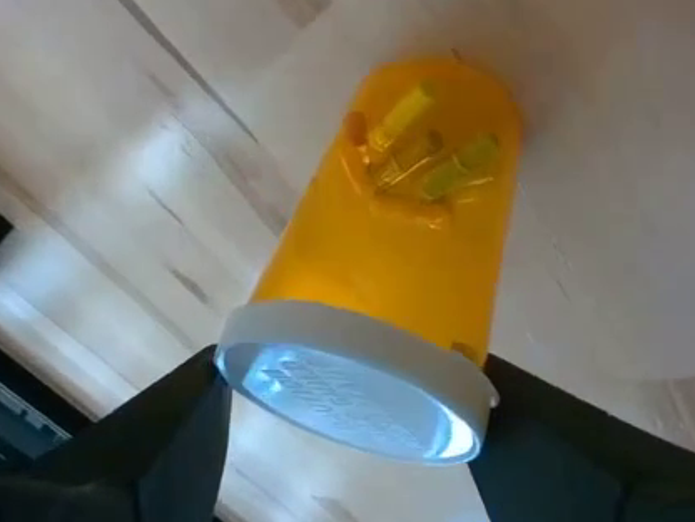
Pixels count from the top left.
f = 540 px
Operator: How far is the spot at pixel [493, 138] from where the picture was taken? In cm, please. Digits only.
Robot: 10.4
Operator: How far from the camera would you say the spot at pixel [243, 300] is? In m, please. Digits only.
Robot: 0.215
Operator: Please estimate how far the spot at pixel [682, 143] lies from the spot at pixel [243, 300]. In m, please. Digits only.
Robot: 0.153
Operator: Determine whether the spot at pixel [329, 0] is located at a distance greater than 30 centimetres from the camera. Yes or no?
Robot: No
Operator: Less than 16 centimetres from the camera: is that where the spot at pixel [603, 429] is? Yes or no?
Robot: Yes
